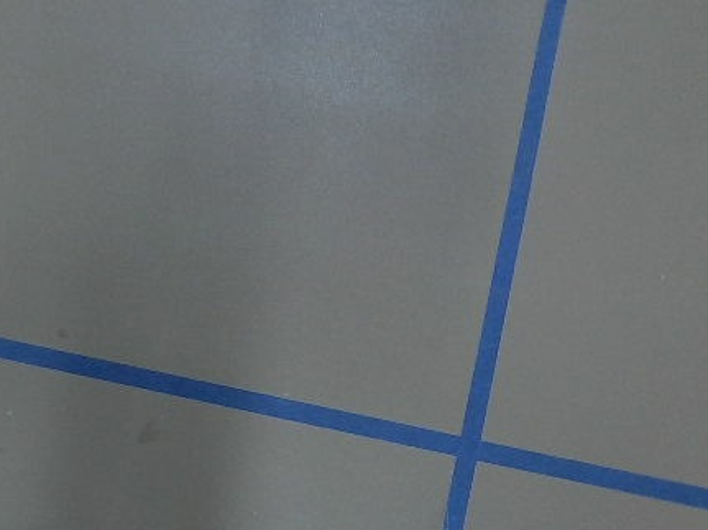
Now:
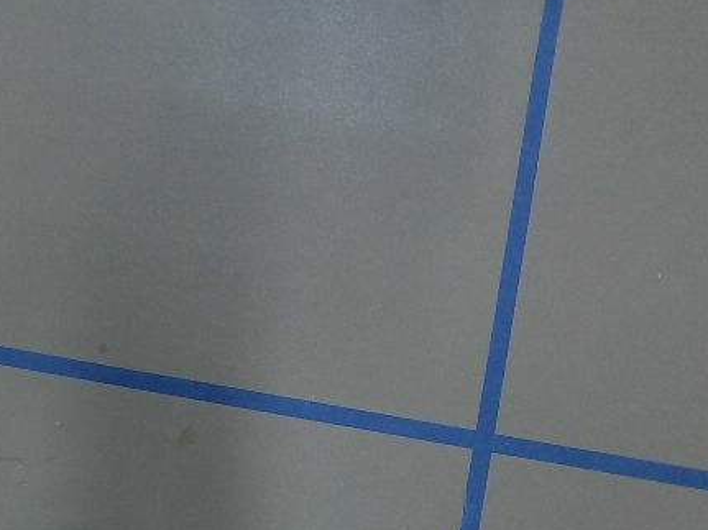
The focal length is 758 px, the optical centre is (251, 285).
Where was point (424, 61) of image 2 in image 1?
[420, 38]
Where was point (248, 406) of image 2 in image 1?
[217, 401]
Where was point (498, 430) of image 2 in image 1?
[484, 437]
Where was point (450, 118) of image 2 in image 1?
[446, 100]
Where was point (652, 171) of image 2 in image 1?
[659, 165]
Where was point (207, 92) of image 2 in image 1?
[186, 62]
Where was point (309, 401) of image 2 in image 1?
[283, 398]
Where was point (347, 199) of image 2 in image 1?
[332, 182]
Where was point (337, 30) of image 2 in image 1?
[328, 1]
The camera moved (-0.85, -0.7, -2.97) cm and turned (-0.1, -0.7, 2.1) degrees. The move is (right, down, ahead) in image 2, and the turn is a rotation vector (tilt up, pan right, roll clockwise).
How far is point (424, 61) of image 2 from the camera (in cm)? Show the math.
In image 1: (420, 38)
Lens distortion: small
Corrected for the turn = (420, 38) rotated by (0.1, 0.7, -2.1) degrees = (421, 30)
Disparity in y = 30 - 61 = -31 px
Pixels from centre = 30 - 285 = -255 px
Depth = (focal length * move down - pixels from centre * move ahead) / disparity = (758 * (-0.7) - (-255) * (-2.97)) / (-31) = (-530.6 - 757.35) / (-31) = -1287.95 / (-31) = 41.5 cm
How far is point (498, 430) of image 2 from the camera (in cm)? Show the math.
In image 1: (484, 437)
Lens distortion: small
Corrected for the turn = (484, 437) rotated by (0.1, 0.7, -2.1) degrees = (500, 427)
Disparity in y = 427 - 430 = -3 px, too small to triangulate
Estimated depth: about 39.9 cm
